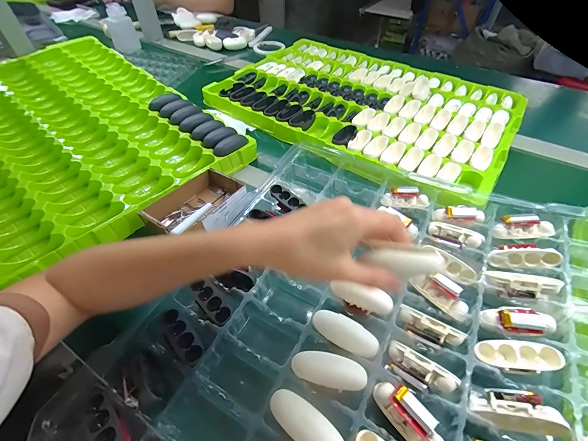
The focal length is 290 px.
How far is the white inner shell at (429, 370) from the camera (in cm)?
26.3
